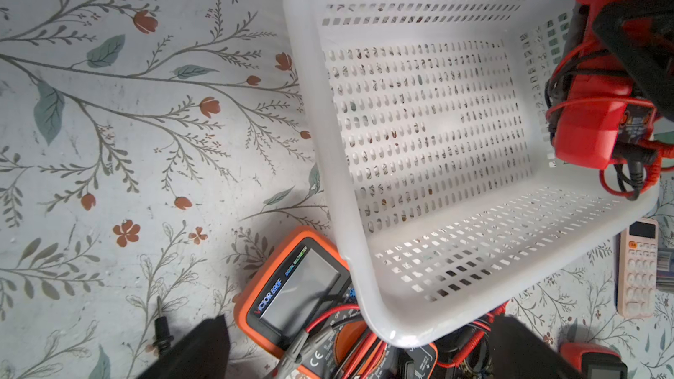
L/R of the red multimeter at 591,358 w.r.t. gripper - right
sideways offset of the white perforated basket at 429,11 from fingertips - 74 millimetres right
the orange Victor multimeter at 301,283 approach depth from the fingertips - 88 millimetres
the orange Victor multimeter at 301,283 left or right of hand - left
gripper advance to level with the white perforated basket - 254 millimetres
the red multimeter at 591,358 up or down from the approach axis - down
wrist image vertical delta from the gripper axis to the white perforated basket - 95 millimetres up
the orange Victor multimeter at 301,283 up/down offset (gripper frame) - 73 millimetres down
